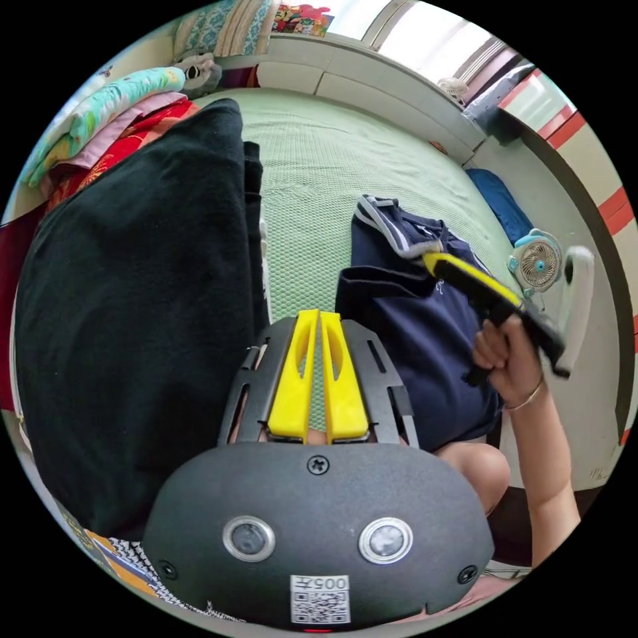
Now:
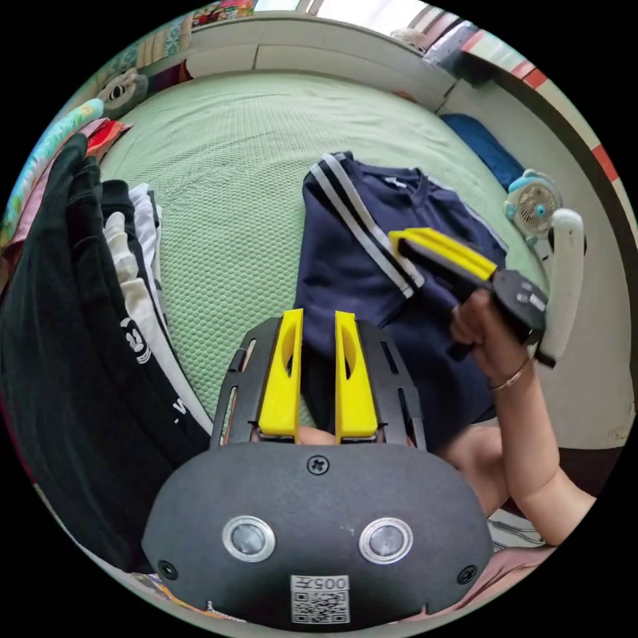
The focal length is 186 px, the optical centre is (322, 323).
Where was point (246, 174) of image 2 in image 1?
[323, 198]
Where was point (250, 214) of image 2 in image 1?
[325, 229]
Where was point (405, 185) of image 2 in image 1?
[430, 233]
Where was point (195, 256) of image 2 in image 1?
[283, 247]
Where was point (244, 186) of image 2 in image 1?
[321, 207]
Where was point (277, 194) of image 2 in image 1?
[344, 220]
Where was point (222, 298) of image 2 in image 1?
[301, 282]
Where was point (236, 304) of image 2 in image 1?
[311, 288]
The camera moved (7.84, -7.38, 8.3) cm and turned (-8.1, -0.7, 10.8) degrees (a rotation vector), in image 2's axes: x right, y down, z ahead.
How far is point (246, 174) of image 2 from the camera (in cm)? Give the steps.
In image 1: (323, 198)
Lens distortion: too large to triangulate
Depth ≈ 24.5 cm
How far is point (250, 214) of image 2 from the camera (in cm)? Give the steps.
In image 1: (325, 229)
Lens distortion: too large to triangulate
Depth ≈ 23.8 cm
